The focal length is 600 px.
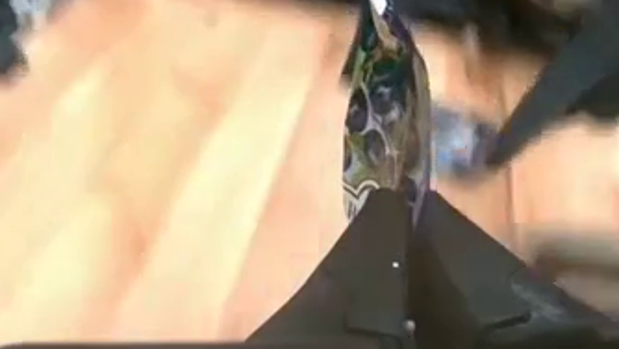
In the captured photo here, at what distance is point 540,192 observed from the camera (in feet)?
1.194

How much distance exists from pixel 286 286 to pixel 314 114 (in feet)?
0.431

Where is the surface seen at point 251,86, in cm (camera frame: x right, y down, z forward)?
(-3.8, -5.9, 40.2)

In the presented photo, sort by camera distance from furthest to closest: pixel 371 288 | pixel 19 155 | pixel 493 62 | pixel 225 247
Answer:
pixel 493 62, pixel 19 155, pixel 225 247, pixel 371 288

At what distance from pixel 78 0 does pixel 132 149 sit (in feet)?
0.554

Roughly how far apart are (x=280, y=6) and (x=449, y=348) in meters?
0.437

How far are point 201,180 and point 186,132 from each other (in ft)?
0.131

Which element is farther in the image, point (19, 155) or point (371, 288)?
point (19, 155)

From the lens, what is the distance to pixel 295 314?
0.065m

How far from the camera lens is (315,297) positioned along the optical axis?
0.068 m

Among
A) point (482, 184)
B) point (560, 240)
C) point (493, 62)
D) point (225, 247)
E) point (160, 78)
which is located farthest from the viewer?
point (493, 62)

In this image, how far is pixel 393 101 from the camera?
0.398 feet

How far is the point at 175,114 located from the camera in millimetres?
374

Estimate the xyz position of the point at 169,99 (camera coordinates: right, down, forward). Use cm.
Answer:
(-8.8, -4.8, 38.3)

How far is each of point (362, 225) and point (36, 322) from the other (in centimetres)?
22.7

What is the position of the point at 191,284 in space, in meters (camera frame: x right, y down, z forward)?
(-0.054, 0.051, 0.292)

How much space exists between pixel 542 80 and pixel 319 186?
0.204 meters

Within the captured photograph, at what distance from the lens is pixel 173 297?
11.27 inches

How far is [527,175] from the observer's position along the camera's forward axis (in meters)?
0.372

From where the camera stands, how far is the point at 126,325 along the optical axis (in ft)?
0.900

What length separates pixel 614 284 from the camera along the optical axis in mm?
250

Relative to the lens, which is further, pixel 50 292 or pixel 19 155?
pixel 19 155

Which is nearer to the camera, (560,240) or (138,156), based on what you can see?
(560,240)
